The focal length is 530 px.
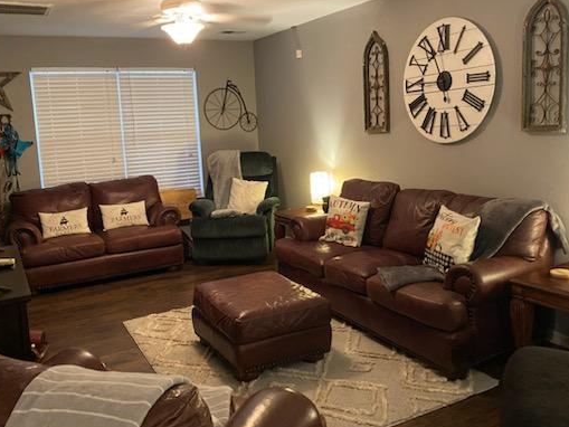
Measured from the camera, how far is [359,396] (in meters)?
2.84

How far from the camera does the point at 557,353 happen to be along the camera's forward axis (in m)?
2.24

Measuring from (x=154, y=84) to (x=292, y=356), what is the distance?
412cm

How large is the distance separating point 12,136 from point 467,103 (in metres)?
4.39

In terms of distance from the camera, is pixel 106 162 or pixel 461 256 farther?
pixel 106 162

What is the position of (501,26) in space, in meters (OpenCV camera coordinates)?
(1.41, -1.22, 3.43)

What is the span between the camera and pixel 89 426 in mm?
1046

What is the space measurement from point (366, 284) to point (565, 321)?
122 centimetres

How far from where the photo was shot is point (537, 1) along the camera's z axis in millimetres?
3158

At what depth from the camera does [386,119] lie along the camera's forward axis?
4.50 metres

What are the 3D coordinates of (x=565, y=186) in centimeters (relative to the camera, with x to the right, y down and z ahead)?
(168, -17, 321)

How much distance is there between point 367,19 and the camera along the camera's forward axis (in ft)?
14.9

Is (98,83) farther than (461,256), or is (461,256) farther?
(98,83)

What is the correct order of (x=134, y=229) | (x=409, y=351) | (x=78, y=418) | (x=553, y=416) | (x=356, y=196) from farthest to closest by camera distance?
(x=134, y=229) → (x=356, y=196) → (x=409, y=351) → (x=553, y=416) → (x=78, y=418)

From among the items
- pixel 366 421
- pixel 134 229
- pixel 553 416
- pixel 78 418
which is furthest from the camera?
pixel 134 229

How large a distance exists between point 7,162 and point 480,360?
4.82 metres

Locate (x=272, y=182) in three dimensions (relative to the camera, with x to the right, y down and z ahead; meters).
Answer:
(-0.14, -0.35, 6.04)

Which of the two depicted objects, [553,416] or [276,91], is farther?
[276,91]

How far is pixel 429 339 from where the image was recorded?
2.99m

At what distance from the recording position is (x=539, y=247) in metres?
3.13

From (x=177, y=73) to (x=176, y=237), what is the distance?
6.96ft

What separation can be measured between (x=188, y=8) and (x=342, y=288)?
2.32 metres

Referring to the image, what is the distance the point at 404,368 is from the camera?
311cm
